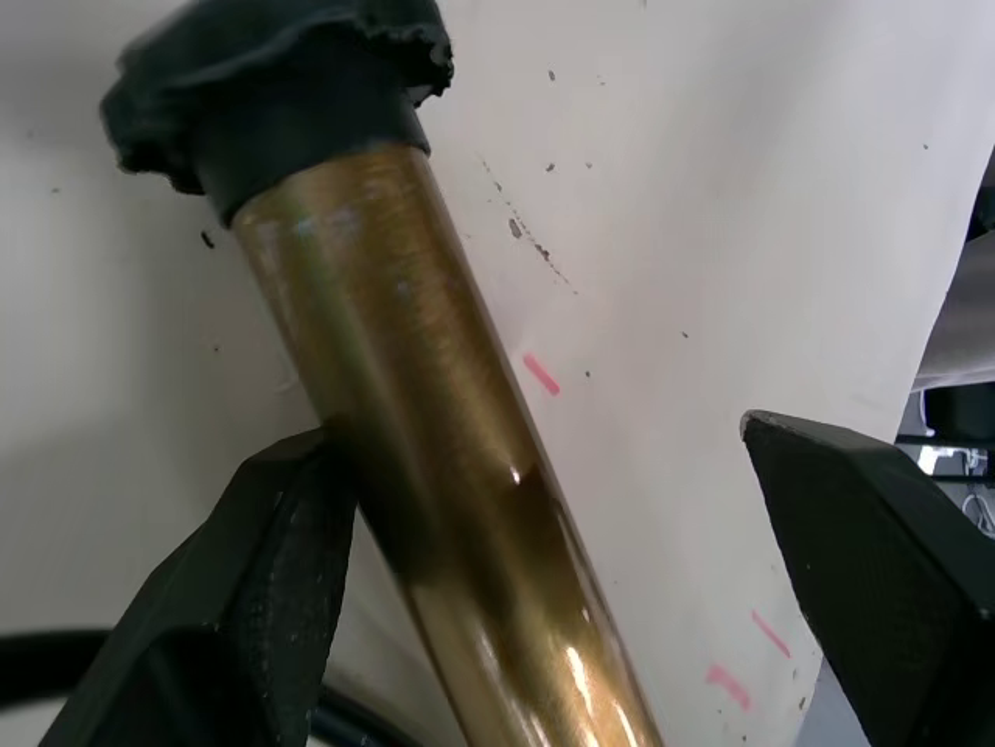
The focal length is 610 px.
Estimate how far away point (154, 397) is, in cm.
9.6
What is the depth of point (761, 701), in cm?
18.1
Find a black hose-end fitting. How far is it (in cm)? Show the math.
Location: (240, 94)
Endpoints: (115, 147), (444, 28)
Size in the image = √((444 - 115)² + (147 - 28)²) = 350 px
Actual size ≈ 4.6 cm
Depth = focal length × actual size / size in the image = 610 × 4.6 / 350 = 8.0 cm
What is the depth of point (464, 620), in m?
0.086
